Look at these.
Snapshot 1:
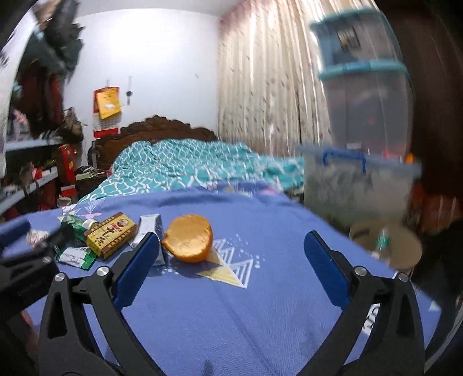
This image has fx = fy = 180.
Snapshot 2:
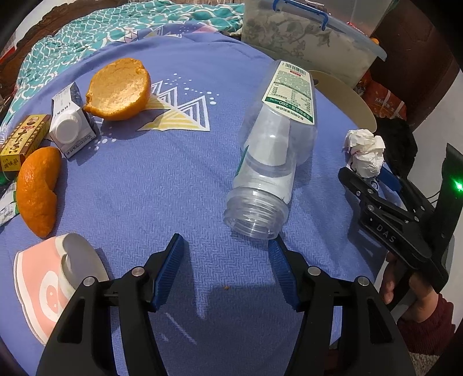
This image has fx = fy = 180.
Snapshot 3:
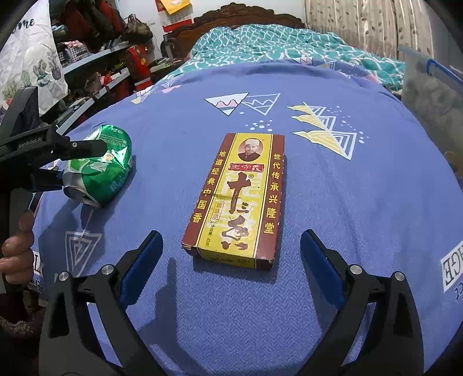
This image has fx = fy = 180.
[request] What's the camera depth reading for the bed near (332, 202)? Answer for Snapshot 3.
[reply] ~0.4 feet
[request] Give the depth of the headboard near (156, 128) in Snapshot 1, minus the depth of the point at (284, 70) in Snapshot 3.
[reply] 5.7 feet
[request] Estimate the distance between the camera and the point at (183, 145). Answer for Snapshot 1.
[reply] ~7.0 feet
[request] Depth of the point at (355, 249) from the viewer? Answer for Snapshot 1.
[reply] ~0.8 feet
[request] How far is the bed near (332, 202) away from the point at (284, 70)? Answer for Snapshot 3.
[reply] ~1.4 feet
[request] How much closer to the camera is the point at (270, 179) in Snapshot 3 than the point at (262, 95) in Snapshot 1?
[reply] 5.0 feet
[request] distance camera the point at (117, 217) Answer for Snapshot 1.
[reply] ~1.1 feet
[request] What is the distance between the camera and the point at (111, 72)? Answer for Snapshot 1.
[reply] ~5.4 feet
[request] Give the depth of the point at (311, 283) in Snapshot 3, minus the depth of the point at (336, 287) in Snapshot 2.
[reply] 0.1 feet
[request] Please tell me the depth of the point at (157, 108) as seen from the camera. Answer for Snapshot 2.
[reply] ~0.6 feet
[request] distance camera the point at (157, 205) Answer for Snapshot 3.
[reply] ~0.5 feet
